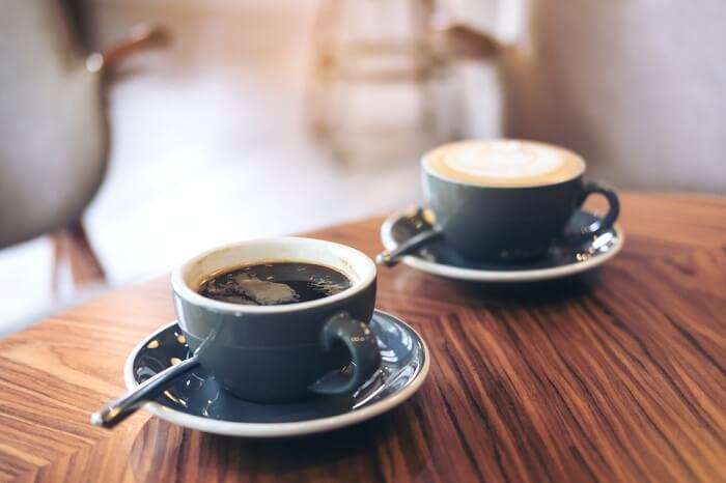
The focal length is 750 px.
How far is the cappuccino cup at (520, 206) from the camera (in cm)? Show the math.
Edge pixels: (425, 204), (617, 196)
True span ≈ 15.1 cm
Apparent span = sqrt((617 - 425)^2 + (204 - 196)^2) = 192 px
Distance = focal length * true span / apparent span = 750 * 15.1 / 192 = 59.0 cm
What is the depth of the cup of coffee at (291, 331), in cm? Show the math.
Edge pixels: (173, 300), (376, 300)
True span ≈ 10.3 cm
Apparent span = 376 - 173 = 203 px
Distance = focal length * true span / apparent span = 750 * 10.3 / 203 = 38.1 cm
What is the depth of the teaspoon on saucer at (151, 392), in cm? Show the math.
Edge pixels: (94, 425), (198, 361)
True span ≈ 5.9 cm
Apparent span = sqrt((198 - 94)^2 + (425 - 361)^2) = 122 px
Distance = focal length * true span / apparent span = 750 * 5.9 / 122 = 36.3 cm
